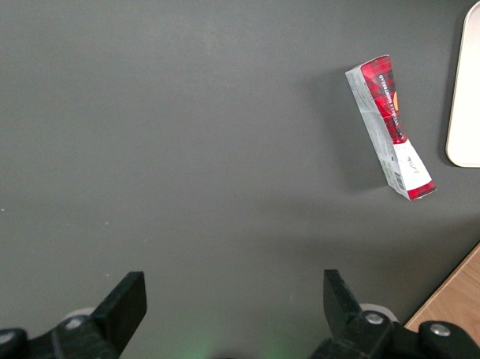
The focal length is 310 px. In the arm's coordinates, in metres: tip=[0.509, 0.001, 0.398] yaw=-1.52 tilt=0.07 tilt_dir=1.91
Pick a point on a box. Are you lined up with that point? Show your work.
Box: pixel (390, 127)
Where the gripper would land: (260, 164)
Offset right in the image: about 0.186 m
Offset up in the image: about 0.068 m
Image right, in the arm's axes = (cos(yaw), sin(yaw)) = (cos(-1.52), sin(-1.52)) = (0.051, -0.999)
Image up, in the arm's axes = (-sin(yaw), cos(yaw)) = (0.999, 0.051)
Move = offset right * image right + offset up * image up = 0.186 * (0.051, -0.999) + 0.068 * (0.999, 0.051) = (0.077, -0.182) m
Target = tip + move = (0.509, 0.001) + (0.077, -0.182) = (0.586, -0.181) m
Distance to move = sqrt(0.077^2 + (-0.182)^2) = 0.198 m
Lined up (within 0.02 m)? 0.198 >= 0.02, so no
